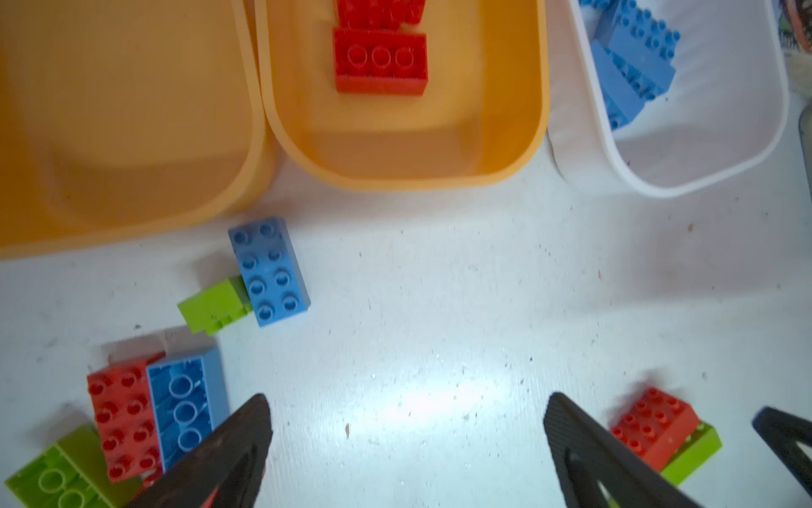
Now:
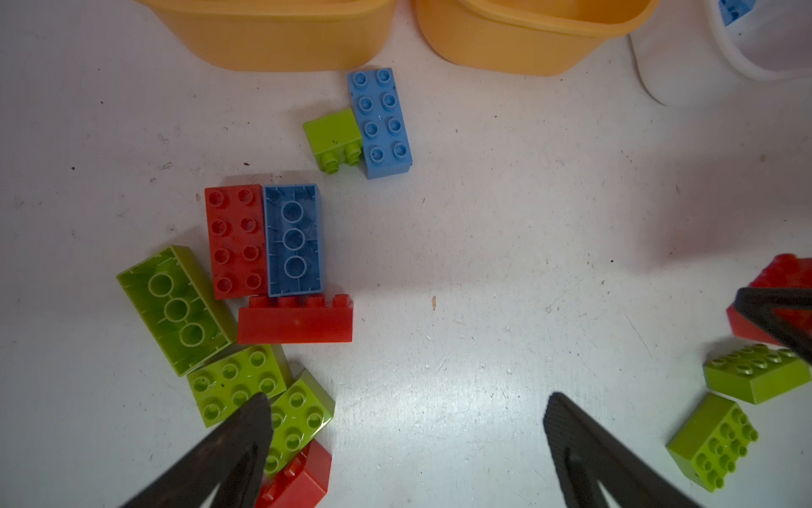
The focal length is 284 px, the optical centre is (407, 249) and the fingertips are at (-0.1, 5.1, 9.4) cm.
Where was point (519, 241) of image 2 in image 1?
[434, 355]
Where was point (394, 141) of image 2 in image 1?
[285, 293]
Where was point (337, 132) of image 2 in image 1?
[215, 307]
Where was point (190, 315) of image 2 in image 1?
[86, 504]
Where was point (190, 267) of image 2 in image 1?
[81, 457]
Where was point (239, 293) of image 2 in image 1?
[134, 475]
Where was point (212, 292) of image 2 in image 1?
[105, 478]
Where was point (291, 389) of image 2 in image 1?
out of view
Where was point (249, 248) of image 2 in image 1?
[139, 429]
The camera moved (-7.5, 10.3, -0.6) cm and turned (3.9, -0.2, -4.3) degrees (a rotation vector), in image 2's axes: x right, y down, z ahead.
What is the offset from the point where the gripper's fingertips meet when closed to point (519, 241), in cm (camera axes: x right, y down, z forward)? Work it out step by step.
Match in image 1: (434, 355)
Lens distortion: small
With the camera's turn undone = (434, 355) rotated by (-3.9, 0.2, 4.3) degrees = (427, 379)
Shift in y = 379 - 241 = 138 px
Pixels from centre = 379 - 249 = 130 px
Depth = (focal length × move down - pixels from centre × move ahead) / shift = (284 × 10.3 - 130 × (-0.6)) / 138 = (2925.2 - (-78)) / 138 = 3003.2 / 138 = 21.8 cm
Right of the camera = (x - centre x) × depth / focal length = (519 - 407) × 21.8 / 284 = 8.6 cm
Down from the camera = (y - centre y) × depth / focal length = (241 - 249) × 21.8 / 284 = -0.6 cm
From the fingertips = (right, down, depth) - fingertips = (8.6, -0.6, 21.8) - (-0.1, 5.1, 9.4) = (8.7, -5.7, 12.4) cm
Would the fingertips close on that exact spot? no
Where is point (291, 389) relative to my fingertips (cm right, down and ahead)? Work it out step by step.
Match in image 1: out of view, so can't triangulate
Estimated depth ≈ 17.5 cm
Right of the camera ≈ -7.2 cm
Down from the camera ≈ 8.0 cm
From the fingertips = (right, down, depth) - fingertips = (-7.2, 8.0, 17.5) - (-0.1, 5.1, 9.4) = (-7.1, 2.9, 8.1) cm
Would the fingertips close on that exact spot? no
